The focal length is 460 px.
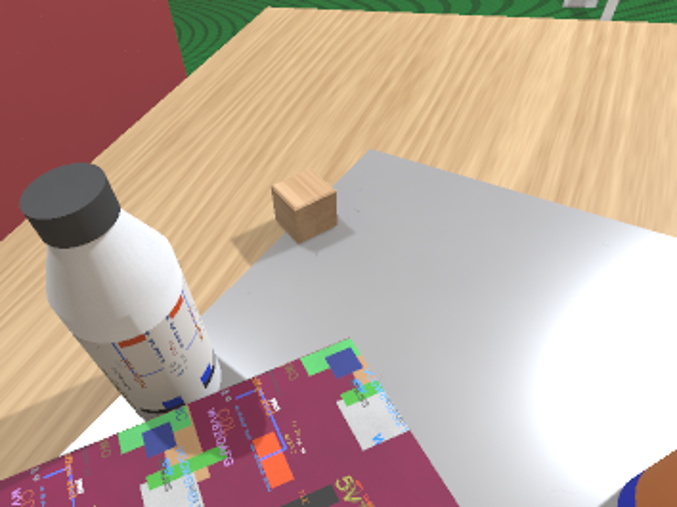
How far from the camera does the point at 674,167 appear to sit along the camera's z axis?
1.174 feet

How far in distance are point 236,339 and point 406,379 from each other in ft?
0.32

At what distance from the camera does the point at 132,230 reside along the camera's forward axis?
0.16m

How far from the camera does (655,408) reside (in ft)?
0.76

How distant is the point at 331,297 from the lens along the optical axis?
0.28 m

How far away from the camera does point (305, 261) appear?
0.30m

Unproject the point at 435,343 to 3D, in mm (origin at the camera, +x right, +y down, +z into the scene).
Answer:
(50, 50, 257)

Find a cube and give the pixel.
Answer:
[305,205]

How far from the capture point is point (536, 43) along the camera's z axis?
49.5 centimetres

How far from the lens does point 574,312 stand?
0.891 ft

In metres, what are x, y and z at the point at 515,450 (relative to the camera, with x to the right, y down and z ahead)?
(0.078, 0.091, 0.216)

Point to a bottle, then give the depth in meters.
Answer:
(121, 291), 0.154 meters

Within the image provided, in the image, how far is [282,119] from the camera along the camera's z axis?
0.43 metres
